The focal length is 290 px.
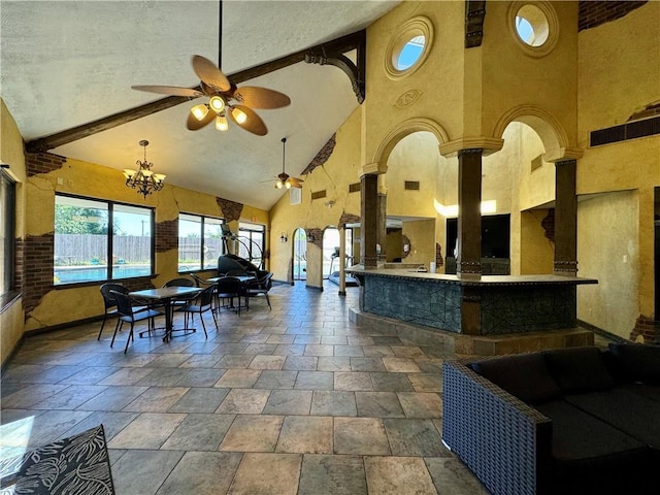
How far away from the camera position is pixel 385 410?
2.42 metres

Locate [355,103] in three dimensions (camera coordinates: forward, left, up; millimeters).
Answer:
(7836, -686, 3907)

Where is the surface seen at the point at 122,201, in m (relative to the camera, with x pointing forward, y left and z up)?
(5.88, 4.23, 0.93)

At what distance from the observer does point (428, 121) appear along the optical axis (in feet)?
14.2

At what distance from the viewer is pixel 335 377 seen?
3.04 meters

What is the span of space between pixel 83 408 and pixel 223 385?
3.66 feet

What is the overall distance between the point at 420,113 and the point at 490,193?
14.9 ft

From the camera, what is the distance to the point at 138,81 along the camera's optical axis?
3.69 m

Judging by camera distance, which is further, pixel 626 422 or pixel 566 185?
pixel 566 185

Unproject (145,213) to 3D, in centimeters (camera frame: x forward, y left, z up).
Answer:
(655, 418, 76)

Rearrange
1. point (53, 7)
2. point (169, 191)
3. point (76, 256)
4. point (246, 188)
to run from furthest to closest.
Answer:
point (246, 188) > point (169, 191) > point (76, 256) > point (53, 7)

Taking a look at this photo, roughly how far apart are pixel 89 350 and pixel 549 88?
7346mm

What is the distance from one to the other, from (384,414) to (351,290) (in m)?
7.71

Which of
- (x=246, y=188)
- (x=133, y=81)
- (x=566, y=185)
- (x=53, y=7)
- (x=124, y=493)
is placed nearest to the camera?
(x=124, y=493)

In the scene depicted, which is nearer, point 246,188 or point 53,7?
point 53,7

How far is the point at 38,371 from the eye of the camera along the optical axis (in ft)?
10.4

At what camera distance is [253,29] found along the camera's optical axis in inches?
143

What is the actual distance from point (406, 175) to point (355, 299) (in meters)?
4.02

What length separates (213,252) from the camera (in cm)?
885

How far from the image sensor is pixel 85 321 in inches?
203

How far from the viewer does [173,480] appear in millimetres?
1692

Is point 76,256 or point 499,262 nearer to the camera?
point 76,256

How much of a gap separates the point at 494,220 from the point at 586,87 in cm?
409
